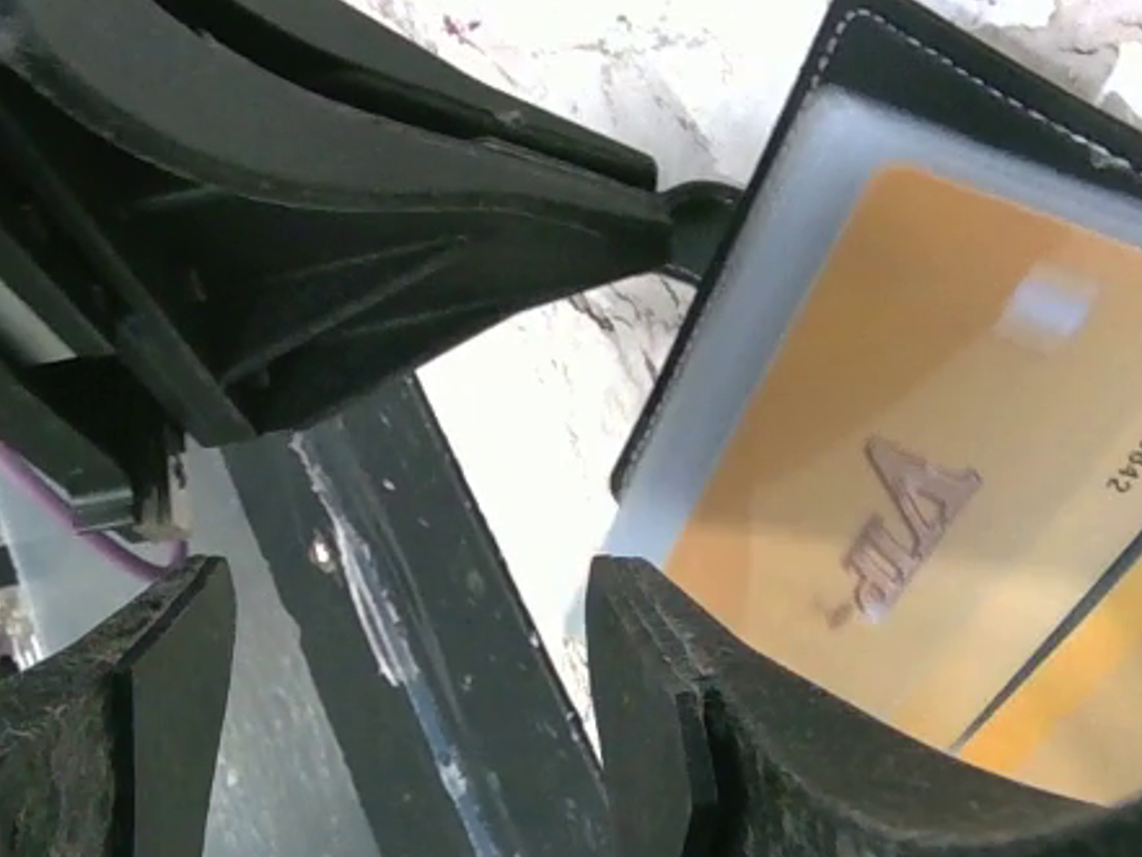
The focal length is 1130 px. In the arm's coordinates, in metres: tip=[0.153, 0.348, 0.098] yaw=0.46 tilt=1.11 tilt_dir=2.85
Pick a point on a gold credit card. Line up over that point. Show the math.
Gold credit card: at (1016, 374)
Where the gripper would land: (777, 487)
Error right in the picture: about 0.039 m
Error up in the picture: about 0.024 m
Picture right, in the arm's axes = (cos(yaw), sin(yaw)) = (cos(0.46), sin(0.46)) = (0.896, 0.444)
Picture up, in the arm's axes = (-sin(yaw), cos(yaw)) = (-0.444, 0.896)
Move = error right * picture right + error up * picture up = 0.039 * (0.896, 0.444) + 0.024 * (-0.444, 0.896) = (0.024, 0.039) m
New position = tip + move = (0.153, 0.348) + (0.024, 0.039) = (0.177, 0.387) m
Length of the move = sqrt(0.024^2 + 0.039^2) = 0.046 m
Lined up before moving (within 0.02 m)? 0.046 >= 0.02, so no
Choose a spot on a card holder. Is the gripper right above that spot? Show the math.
Card holder: at (1075, 335)
Where the gripper would land: (777, 487)
Error right in the picture: about 0.047 m
Error up in the picture: about 0.030 m
Picture right, in the arm's axes = (cos(yaw), sin(yaw)) = (cos(0.46), sin(0.46)) = (0.896, 0.444)
Picture up, in the arm's axes = (-sin(yaw), cos(yaw)) = (-0.444, 0.896)
Move = error right * picture right + error up * picture up = 0.047 * (0.896, 0.444) + 0.030 * (-0.444, 0.896) = (0.029, 0.048) m
New position = tip + move = (0.153, 0.348) + (0.029, 0.048) = (0.182, 0.396) m
Length of the move = sqrt(0.029^2 + 0.048^2) = 0.056 m
Lined up (within 0.02 m)? 0.056 >= 0.02, so no
